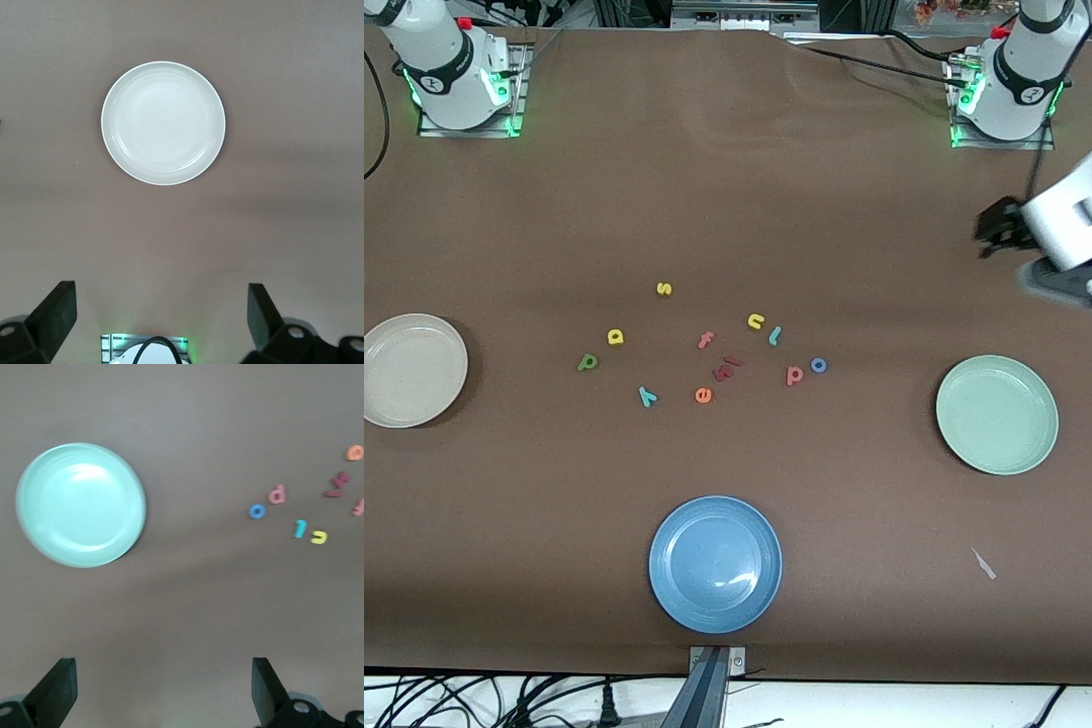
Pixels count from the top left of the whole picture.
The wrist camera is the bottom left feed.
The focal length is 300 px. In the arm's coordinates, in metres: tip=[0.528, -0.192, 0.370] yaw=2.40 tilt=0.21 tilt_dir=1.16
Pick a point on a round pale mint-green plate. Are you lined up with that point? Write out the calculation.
Round pale mint-green plate: pixel (81, 505)
Spot straight below the gripper: (163, 527)
Error right in the picture: about -0.136 m
Error up in the picture: about 0.042 m
Picture right, in the arm's axes = (cos(yaw), sin(yaw)) = (cos(2.40), sin(2.40)) = (-0.737, 0.675)
Picture up, in the arm's axes = (-sin(yaw), cos(yaw)) = (-0.675, -0.737)
Move = error right * picture right + error up * picture up = -0.136 * (-0.737, 0.675) + 0.042 * (-0.675, -0.737) = (0.072, -0.123) m
Goal = tip + move = (0.528, -0.192) + (0.072, -0.123) = (0.600, -0.315) m
Distance to move = sqrt(0.072^2 + (-0.123)^2) = 0.143 m
Lined up (within 0.02 m)? 0.143 >= 0.02, so no
